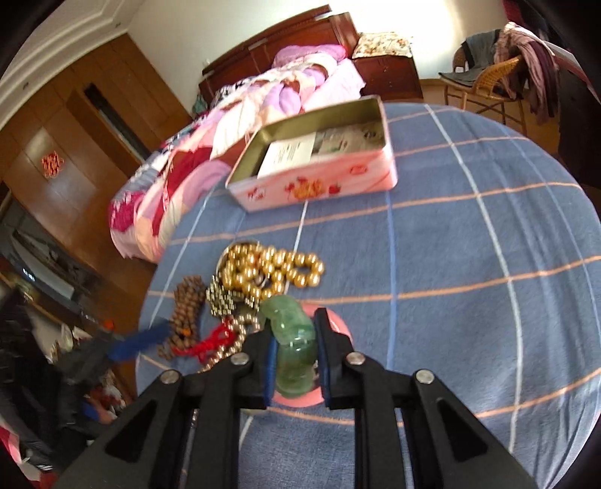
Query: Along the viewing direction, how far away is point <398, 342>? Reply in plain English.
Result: Around 13.2 centimetres.
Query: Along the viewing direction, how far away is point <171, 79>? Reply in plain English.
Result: Around 230.7 centimetres.
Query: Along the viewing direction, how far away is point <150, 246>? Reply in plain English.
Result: Around 85.1 centimetres.
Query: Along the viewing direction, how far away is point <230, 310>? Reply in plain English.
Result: Around 20.4 centimetres.
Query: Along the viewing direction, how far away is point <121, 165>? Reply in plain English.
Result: Around 213.7 centimetres.
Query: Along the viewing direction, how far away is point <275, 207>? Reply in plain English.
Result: Around 27.6 centimetres.
